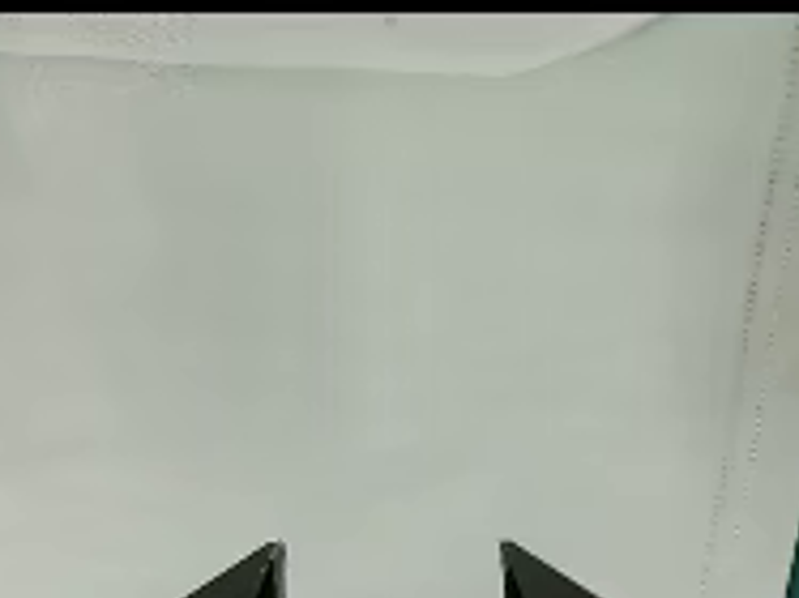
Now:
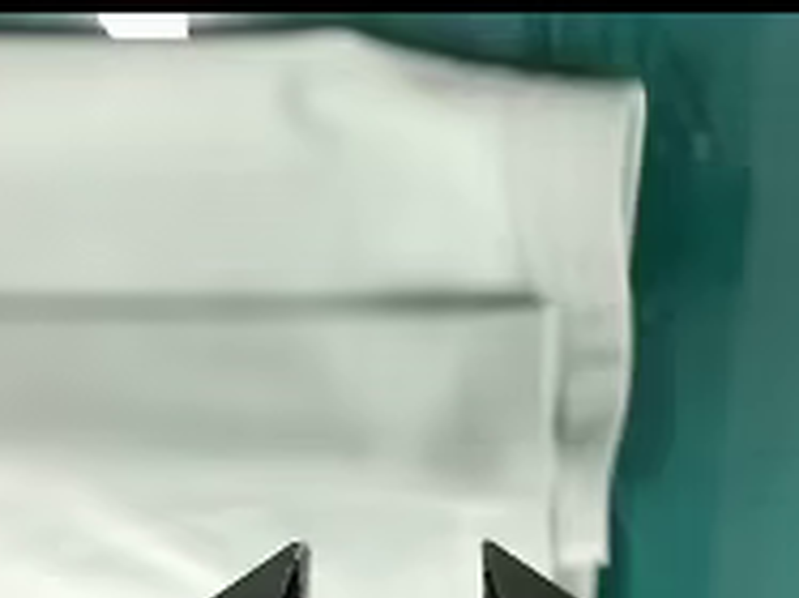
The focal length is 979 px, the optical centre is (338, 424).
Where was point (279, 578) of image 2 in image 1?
on the gripper
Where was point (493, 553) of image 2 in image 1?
on the gripper
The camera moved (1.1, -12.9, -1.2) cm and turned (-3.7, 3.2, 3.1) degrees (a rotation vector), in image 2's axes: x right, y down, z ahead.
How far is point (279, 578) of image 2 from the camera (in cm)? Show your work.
Same point in image 1: it moves with the camera, so can't triangulate
Estimated depth ≈ 14.9 cm
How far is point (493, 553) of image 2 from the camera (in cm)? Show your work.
Same point in image 1: it moves with the camera, so can't triangulate
Estimated depth ≈ 16.0 cm
